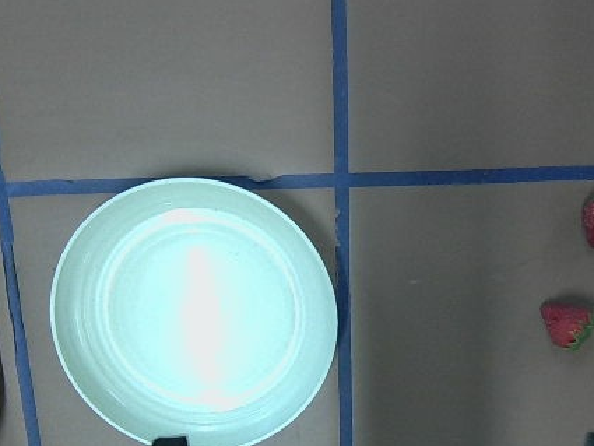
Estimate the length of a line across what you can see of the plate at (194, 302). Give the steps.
True span ≈ 19.6 cm
Edges: (51, 315), (336, 315)
Span in pixels = 336 - 51 = 285 px
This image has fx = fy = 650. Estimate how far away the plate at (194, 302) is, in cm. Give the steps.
Depth = focal length × true span / span in pixels = 650 × 19.6 / 285 = 44.7 cm
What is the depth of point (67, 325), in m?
0.456
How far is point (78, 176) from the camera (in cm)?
45.0
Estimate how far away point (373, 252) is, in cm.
46.2
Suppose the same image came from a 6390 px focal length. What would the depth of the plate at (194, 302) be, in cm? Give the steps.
Depth = focal length × true span / span in pixels = 6390 × 19.6 / 285 = 439.5 cm
